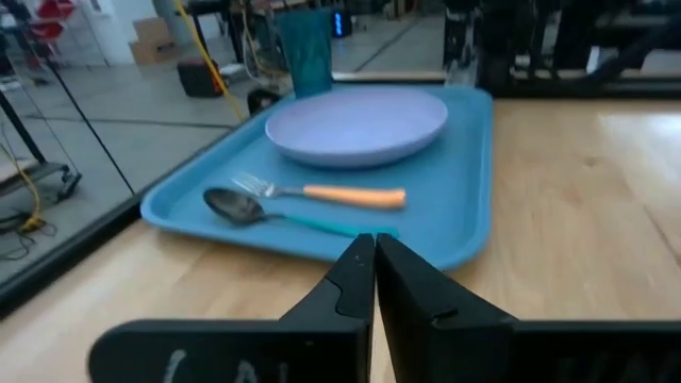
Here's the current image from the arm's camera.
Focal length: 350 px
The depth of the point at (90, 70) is 540.3 cm.
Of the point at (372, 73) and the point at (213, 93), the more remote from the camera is the point at (213, 93).
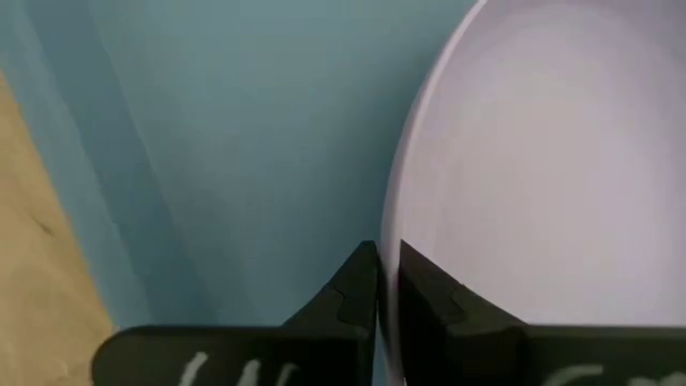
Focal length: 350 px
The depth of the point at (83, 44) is 9.9 cm.
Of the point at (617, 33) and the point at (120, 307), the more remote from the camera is the point at (617, 33).
